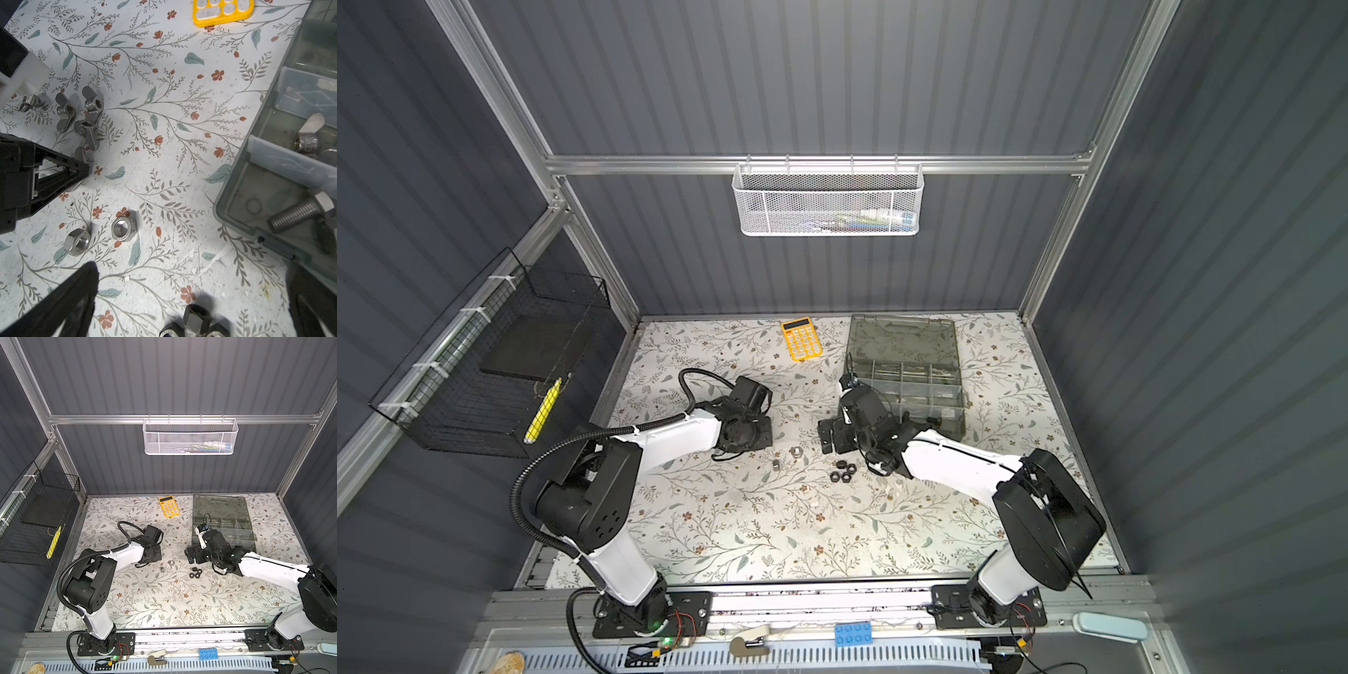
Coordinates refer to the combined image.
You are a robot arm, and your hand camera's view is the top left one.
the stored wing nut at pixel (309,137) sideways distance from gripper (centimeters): 11.1 right
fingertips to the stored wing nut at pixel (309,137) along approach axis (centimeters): 10.4
